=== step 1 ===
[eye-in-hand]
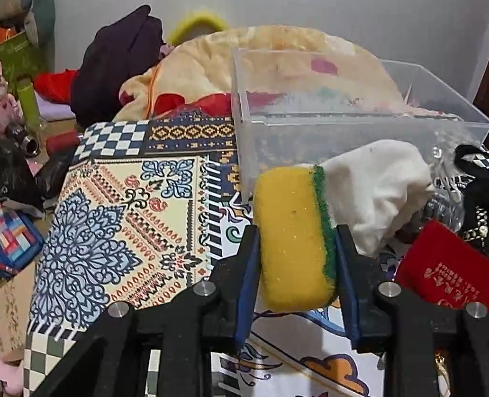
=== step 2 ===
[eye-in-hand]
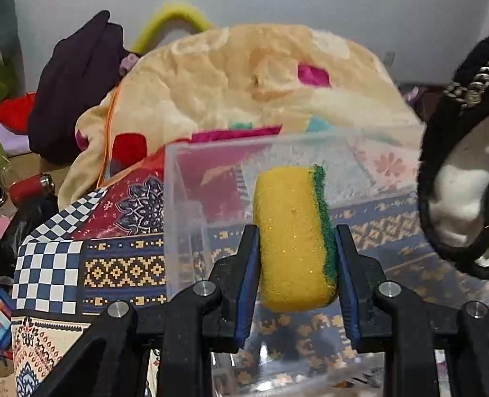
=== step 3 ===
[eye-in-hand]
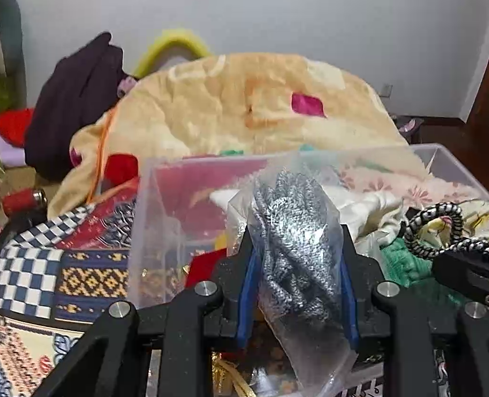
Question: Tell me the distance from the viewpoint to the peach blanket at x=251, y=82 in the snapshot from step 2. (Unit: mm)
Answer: 618 mm

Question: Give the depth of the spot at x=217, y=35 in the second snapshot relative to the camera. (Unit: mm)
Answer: 651 mm

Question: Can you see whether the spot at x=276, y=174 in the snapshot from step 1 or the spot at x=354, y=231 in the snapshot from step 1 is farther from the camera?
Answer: the spot at x=354, y=231 in the snapshot from step 1

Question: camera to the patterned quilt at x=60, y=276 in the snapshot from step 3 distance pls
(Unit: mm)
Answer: 208 mm

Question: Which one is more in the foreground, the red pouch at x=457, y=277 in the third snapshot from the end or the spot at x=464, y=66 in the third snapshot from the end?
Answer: the red pouch at x=457, y=277 in the third snapshot from the end

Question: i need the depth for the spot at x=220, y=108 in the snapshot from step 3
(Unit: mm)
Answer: 646 mm

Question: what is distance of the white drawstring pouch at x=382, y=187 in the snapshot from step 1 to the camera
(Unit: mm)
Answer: 157 mm

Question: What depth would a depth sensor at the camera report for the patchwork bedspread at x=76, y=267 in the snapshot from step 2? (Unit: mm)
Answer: 218 mm

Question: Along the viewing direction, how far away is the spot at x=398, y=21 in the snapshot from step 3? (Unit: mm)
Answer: 1287 mm

